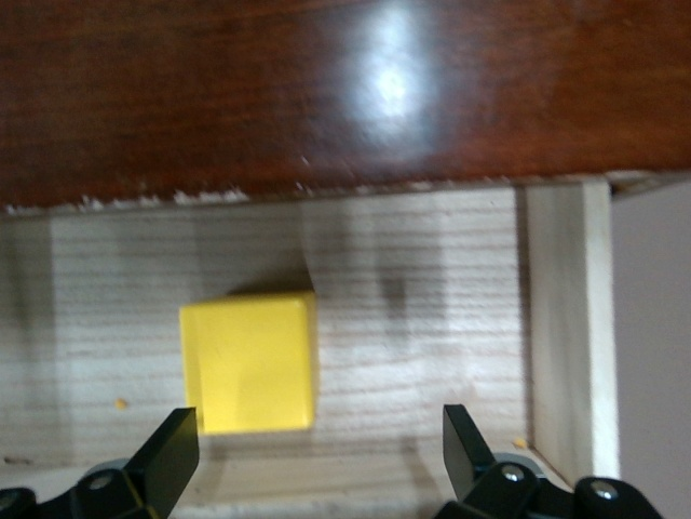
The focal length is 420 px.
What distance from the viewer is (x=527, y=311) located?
0.676 ft

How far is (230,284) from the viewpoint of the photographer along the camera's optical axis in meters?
0.208

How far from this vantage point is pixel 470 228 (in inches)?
8.14

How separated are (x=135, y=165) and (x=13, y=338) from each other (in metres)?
0.153

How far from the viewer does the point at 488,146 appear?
120mm

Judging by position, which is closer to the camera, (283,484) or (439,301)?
(283,484)

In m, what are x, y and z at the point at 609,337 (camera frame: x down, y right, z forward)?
(0.029, 0.099, 0.157)

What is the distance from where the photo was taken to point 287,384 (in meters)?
0.159

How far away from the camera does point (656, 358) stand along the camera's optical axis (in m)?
0.245

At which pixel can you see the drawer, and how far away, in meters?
(432, 325), 0.207 meters

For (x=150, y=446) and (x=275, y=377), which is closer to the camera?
(x=150, y=446)

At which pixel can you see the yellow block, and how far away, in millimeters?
(248, 363), 159 millimeters

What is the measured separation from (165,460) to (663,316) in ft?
0.890

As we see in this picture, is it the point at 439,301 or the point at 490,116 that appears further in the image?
the point at 439,301

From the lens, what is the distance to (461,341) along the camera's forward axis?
0.207 m

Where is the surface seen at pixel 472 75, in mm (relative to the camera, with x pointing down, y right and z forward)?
(-54, 36, 121)

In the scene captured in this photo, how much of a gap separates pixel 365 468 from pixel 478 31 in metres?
0.182

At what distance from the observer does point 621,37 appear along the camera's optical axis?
4.78 inches

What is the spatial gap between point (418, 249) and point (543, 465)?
0.116 metres
